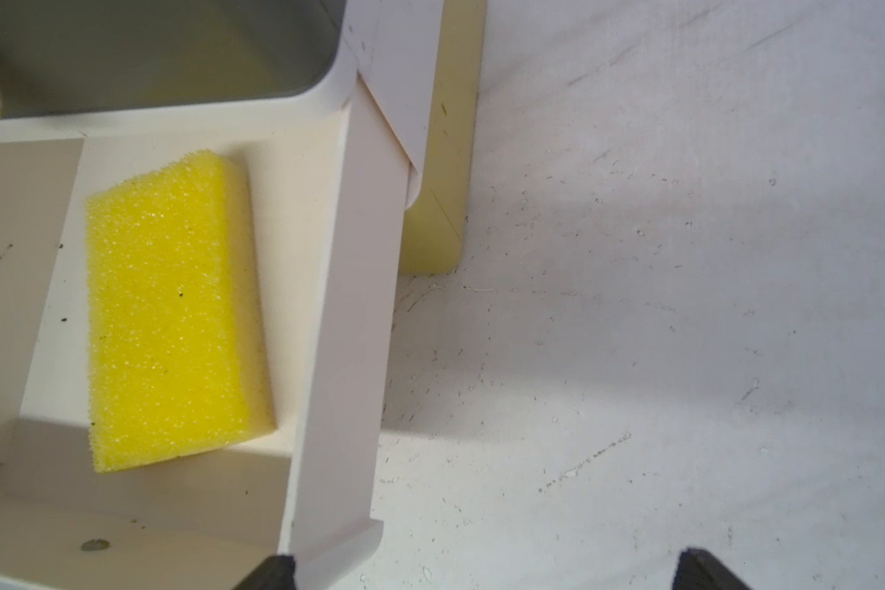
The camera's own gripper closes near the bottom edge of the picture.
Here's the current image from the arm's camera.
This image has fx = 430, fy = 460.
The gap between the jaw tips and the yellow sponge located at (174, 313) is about 16.0cm.
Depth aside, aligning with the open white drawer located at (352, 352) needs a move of 4.5cm left and 1.6cm up.
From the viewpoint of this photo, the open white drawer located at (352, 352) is 14.6cm away.
